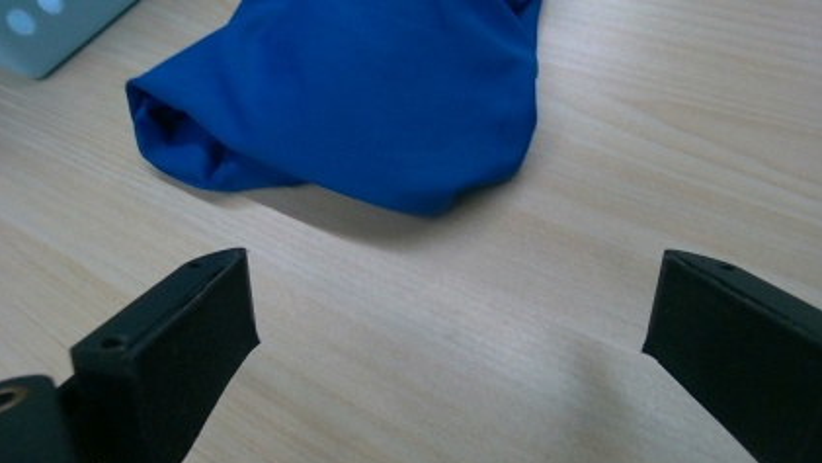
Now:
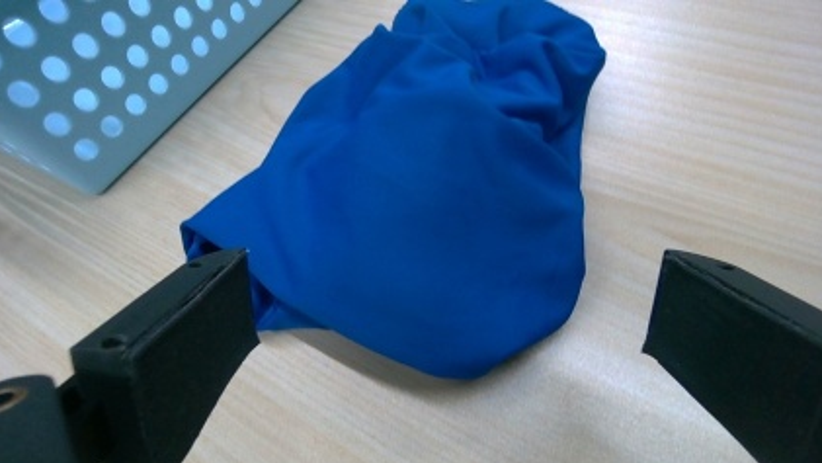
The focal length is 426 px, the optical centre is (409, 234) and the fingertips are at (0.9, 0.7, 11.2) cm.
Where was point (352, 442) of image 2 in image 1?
[312, 289]
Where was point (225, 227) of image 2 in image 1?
[176, 87]
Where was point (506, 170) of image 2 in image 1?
[460, 20]
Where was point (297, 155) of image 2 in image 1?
[249, 24]
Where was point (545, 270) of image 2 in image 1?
[497, 116]
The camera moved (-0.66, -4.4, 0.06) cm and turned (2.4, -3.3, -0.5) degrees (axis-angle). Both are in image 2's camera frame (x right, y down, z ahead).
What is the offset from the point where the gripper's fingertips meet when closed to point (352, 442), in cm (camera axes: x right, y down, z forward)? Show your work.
In image 1: (312, 289)
Lens distortion: small
Without the rotation = (312, 289) rotated by (-2.4, 3.3, 0.5) degrees = (336, 306)
Disparity in y = 306 - 442 = -136 px
Pixels from centre = 306 - 234 = 72 px
Depth = (focal length × move down - pixels from centre × move ahead) / disparity = (426 × (-4.4) - 72 × 0.06) / (-136) = (-1874.4 - 4.32) / (-136) = -1878.72 / (-136) = 13.8 cm
Right of the camera = (x - centre x) × depth / focal length = (352 - 409) × 13.8 / 426 = -1.8 cm
Down from the camera = (y - centre y) × depth / focal length = (442 - 234) × 13.8 / 426 = 6.7 cm
Offset = (right, down, depth) - fingertips = (-1.8, 6.7, 13.8) - (0.9, 0.7, 11.2) = (-2.7, 6.0, 2.6) cm
Between the fingers? no
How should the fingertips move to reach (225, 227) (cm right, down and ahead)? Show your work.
In image 1: (176, 87)
Lens distortion: small
Without the rotation = (176, 87) rotated by (-2.4, 3.3, 0.5) degrees = (211, 109)
Disparity in y = 109 - 227 = -118 px
Pixels from centre = 109 - 234 = -125 px
Depth = (focal length × move down - pixels from centre × move ahead) / disparity = (426 × (-4.4) - (-125) × 0.06) / (-118) = (-1874.4 - (-7.5)) / (-118) = -1866.9 / (-118) = 15.8 cm
Right of the camera = (x - centre x) × depth / focal length = (225 - 409) × 15.8 / 426 = -6.8 cm
Down from the camera = (y - centre y) × depth / focal length = (227 - 234) × 15.8 / 426 = -0.3 cm
Offset = (right, down, depth) - fingertips = (-6.8, -0.3, 15.8) - (0.9, 0.7, 11.2) = (-7.7, -1.0, 4.6) cm
Between the fingers? no
